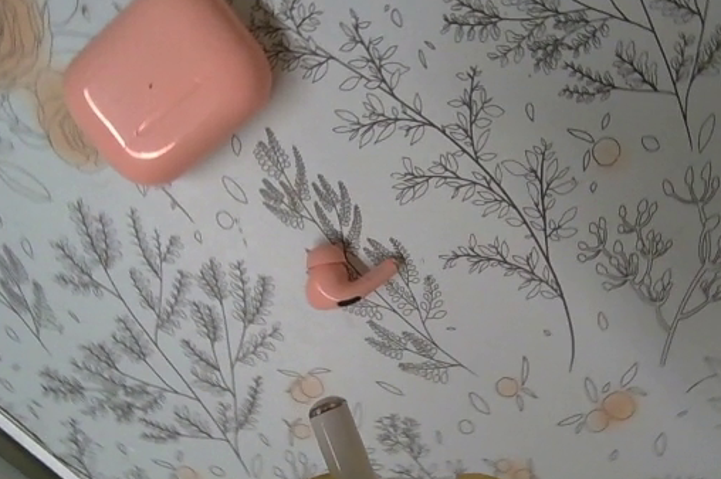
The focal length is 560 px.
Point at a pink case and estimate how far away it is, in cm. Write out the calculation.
Location: (161, 88)
Edge pixels: (93, 141), (239, 20)
Size in the image = √((239 - 93)² + (141 - 20)²) = 190 px
Real size ≈ 5.8 cm
Depth = focal length · real size / size in the image = 560 · 5.8 / 190 = 17.1 cm
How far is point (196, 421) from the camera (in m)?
0.218
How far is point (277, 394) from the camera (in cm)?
21.3
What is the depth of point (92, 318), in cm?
20.6
